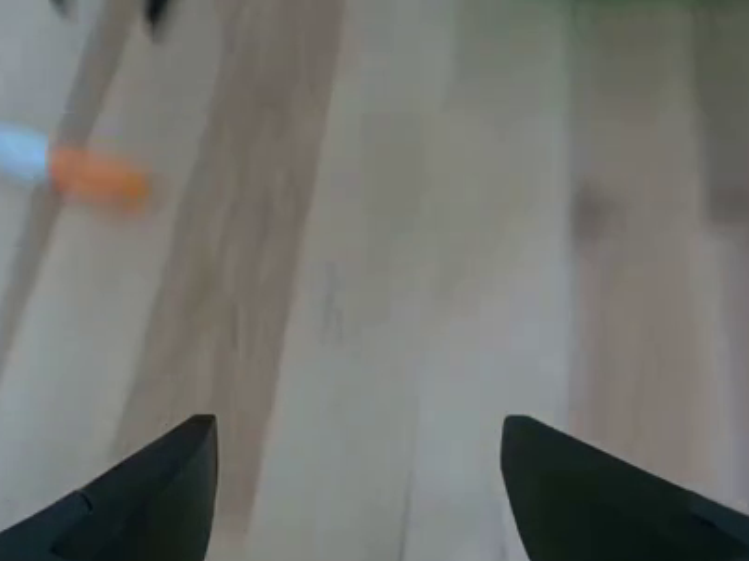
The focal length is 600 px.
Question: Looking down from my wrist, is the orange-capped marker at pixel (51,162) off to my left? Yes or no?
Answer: Yes

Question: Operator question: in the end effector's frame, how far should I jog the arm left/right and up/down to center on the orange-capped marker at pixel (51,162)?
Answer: 103 mm to the left, 36 mm up.

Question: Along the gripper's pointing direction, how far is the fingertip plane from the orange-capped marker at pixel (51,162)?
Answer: Roughly 132 mm.

